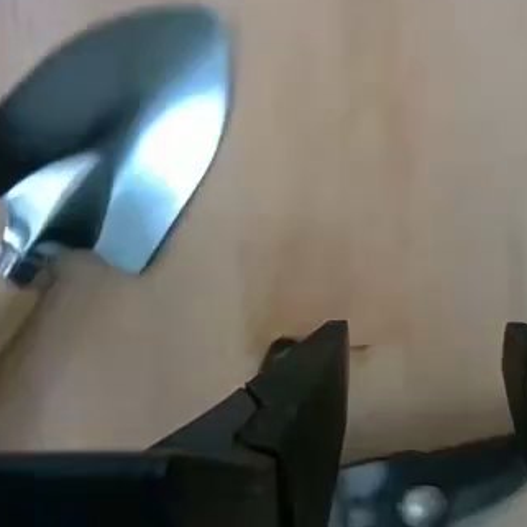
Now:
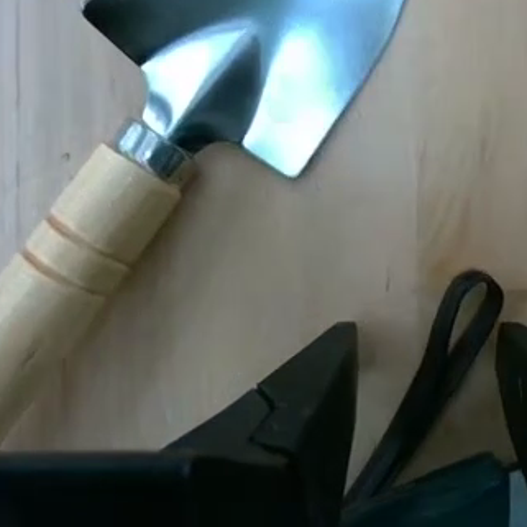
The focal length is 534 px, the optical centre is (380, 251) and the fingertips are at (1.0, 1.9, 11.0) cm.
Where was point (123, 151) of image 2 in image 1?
out of view
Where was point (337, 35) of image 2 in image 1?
[169, 158]
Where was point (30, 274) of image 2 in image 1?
out of view
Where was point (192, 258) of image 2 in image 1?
[51, 345]
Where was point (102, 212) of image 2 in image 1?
out of view
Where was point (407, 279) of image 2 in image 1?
[238, 346]
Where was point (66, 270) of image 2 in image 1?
out of view
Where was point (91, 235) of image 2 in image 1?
out of view
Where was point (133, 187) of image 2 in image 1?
out of view
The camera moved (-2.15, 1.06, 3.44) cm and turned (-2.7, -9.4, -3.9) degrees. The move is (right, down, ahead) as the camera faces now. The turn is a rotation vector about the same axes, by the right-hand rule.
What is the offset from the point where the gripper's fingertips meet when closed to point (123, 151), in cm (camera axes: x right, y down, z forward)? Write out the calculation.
In image 1: out of view, so can't triangulate
Depth ~ 9.9 cm
Right of the camera = (x - centre x) * depth / focal length = (123 - 380) * 9.9 / 534 = -4.8 cm
Down from the camera = (y - centre y) * depth / focal length = (151 - 251) * 9.9 / 534 = -1.9 cm
Offset = (right, down, depth) - fingertips = (-4.8, -1.9, 9.9) - (1.0, 1.9, 11.0) = (-5.8, -3.8, -1.1) cm
Between the fingers? no
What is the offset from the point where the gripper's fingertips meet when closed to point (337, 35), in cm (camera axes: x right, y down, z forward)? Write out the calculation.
In image 1: (169, 158)
Lens distortion: small
Corrected for the turn = (169, 158) rotated by (2.7, 9.4, 3.9) degrees = (271, 126)
Shift in y = 126 - 35 = 91 px
Pixels from centre = 126 - 251 = -125 px
Depth = (focal length * move down - pixels from centre * move ahead) / shift = (534 * 1.06 - (-125) * 3.44) / 91 = (566.04 - (-430)) / 91 = 996.04 / 91 = 10.9 cm
Right of the camera = (x - centre x) * depth / focal length = (337 - 380) * 10.9 / 534 = -0.9 cm
Down from the camera = (y - centre y) * depth / focal length = (35 - 251) * 10.9 / 534 = -4.4 cm
Offset = (right, down, depth) - fingertips = (-0.9, -4.4, 10.9) - (1.0, 1.9, 11.0) = (-1.9, -6.3, -0.1) cm
Between the fingers? no
